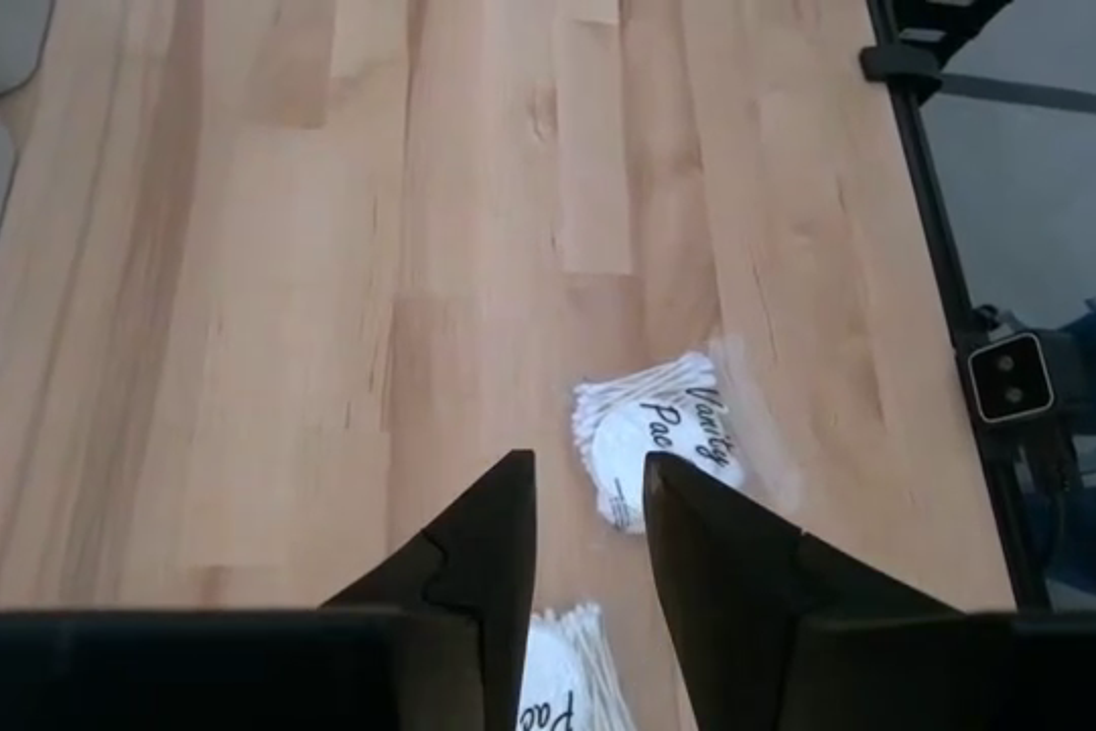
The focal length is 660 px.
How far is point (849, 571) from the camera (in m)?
0.065
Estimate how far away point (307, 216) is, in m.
0.359
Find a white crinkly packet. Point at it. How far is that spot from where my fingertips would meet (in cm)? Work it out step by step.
Where the fingertips would meet: at (594, 486), depth ≈ 11.0 cm
White crinkly packet: at (652, 413), depth ≈ 32.6 cm
Ahead = object depth - fingertip depth = 32.6 - 11.0 = 21.6 cm
Right of the fingertips ≈ 4.9 cm
Down from the fingertips ≈ 0.2 cm
Total distance = √(ahead² + right² + down²) = √(21.6² + 4.9² + 0.2²) = 22.1 cm
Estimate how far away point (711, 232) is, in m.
0.398
